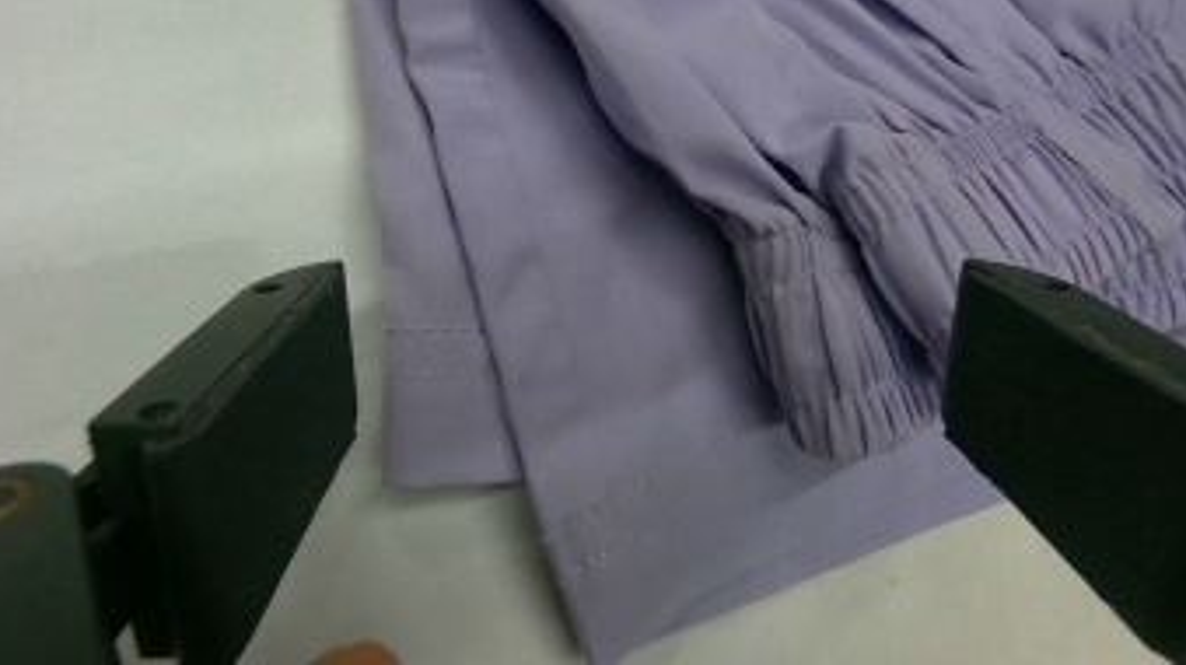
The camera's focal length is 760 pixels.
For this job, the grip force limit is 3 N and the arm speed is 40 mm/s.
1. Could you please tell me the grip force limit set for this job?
3 N
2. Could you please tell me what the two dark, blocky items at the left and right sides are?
They are the fingers of the gripper.
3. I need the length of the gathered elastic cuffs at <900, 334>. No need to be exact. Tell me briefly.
Estimated 0.04 m.
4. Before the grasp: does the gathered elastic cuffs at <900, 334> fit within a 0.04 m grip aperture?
Yep
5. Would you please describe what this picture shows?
Purple fabric with stitched hems and gathered, elasticated parts lies on a pale surface between two black gripper fingers.
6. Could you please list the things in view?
Purple clothing, black gripper fingers, pale surface, small orange object
